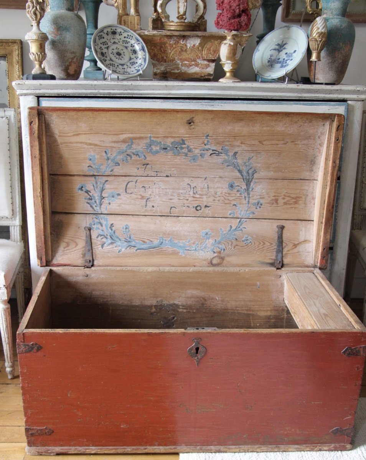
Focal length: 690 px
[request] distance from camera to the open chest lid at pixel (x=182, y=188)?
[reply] Roughly 240.4 cm.
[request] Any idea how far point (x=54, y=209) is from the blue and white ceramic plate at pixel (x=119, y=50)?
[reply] Roughly 61.3 cm.
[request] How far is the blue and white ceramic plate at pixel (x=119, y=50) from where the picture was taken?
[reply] Roughly 245.1 cm.
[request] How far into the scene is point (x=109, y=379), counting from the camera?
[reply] Roughly 205.0 cm.
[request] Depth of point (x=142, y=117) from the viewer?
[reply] Roughly 230.9 cm.
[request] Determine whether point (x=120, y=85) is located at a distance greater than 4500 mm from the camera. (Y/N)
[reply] N.
